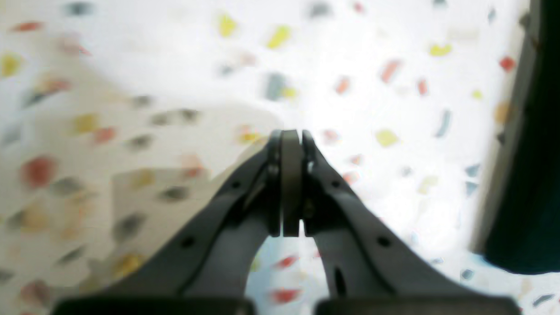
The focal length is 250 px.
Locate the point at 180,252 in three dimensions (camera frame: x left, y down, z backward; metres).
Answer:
(0.024, 0.023, -0.061)

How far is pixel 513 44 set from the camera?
0.12 metres

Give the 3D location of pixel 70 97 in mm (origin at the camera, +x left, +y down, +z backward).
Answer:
(95, -27, -116)

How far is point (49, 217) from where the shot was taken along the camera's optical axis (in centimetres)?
12.0

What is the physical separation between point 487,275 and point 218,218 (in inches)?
6.20

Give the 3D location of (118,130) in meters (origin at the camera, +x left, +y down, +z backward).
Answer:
(0.075, -0.012, -0.119)

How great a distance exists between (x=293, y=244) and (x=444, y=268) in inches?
3.35

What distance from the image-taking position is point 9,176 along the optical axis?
11.7 cm

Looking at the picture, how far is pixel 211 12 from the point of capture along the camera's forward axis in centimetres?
11.6

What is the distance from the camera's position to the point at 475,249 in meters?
0.13

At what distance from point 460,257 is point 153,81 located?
0.599 feet

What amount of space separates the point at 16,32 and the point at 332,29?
143 millimetres

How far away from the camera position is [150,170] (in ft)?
0.40

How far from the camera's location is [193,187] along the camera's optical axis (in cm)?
12.2

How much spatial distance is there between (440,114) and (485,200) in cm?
5.4

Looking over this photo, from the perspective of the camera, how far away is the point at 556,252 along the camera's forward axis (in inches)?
5.32

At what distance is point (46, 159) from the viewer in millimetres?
118

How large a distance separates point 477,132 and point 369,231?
0.11 m
